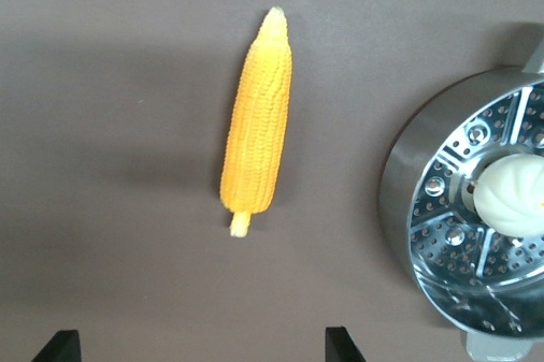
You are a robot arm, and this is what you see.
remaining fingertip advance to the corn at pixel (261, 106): 20 cm.
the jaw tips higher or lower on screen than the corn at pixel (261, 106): Lower.
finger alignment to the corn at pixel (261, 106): 4 cm to the right, then 10 cm up.
